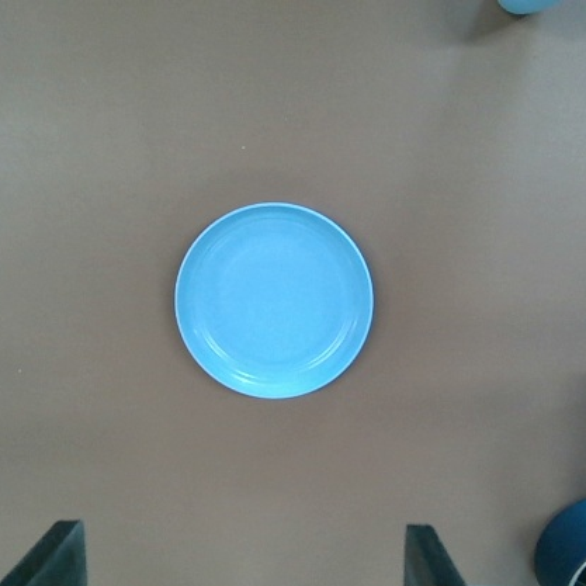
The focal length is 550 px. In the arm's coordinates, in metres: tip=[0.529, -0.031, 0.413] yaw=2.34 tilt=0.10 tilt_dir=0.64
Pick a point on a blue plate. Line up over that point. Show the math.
Blue plate: at (274, 288)
Where the gripper would land: (276, 313)
Error right in the picture ≈ -0.001 m
Error up in the picture ≈ 0.026 m
Picture right, in the arm's axes = (cos(yaw), sin(yaw)) = (cos(2.34), sin(2.34)) = (-0.696, 0.718)
Picture up, in the arm's axes = (-sin(yaw), cos(yaw)) = (-0.718, -0.696)
Move = error right × picture right + error up × picture up = -0.001 × (-0.696, 0.718) + 0.026 × (-0.718, -0.696) = (-0.018, -0.019) m
Target = tip + move = (0.529, -0.031) + (-0.018, -0.019) = (0.511, -0.050) m
Distance to move = √((-0.018)² + (-0.019)²) = 0.026 m
Already lined up (within 0.02 m)? 0.026 ≥ 0.02, so no
